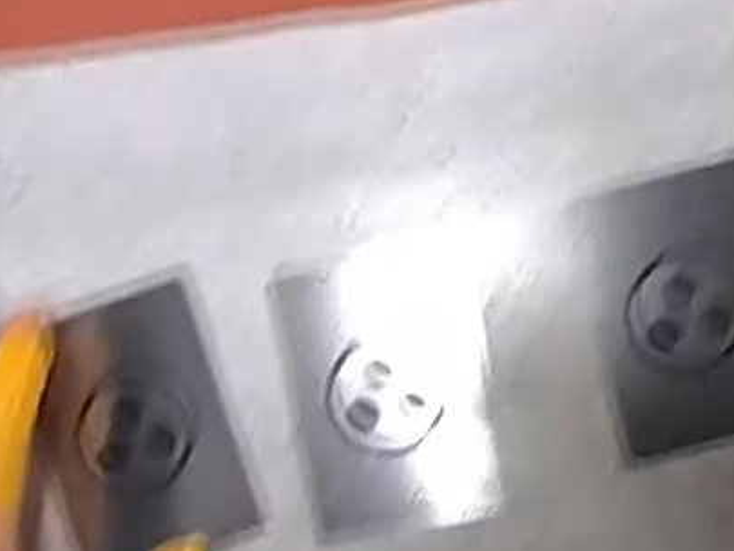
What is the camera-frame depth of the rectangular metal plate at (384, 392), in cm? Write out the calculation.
Edge pixels: (372, 243), (412, 531)
Real size across the line of sight ≈ 9.3 cm
Size in pixels = √((412 - 372)² + (531 - 243)²) = 291 px
Focal length ≈ 1110 px
Depth = focal length × real size / size in pixels = 1110 × 9.3 / 291 = 35.5 cm
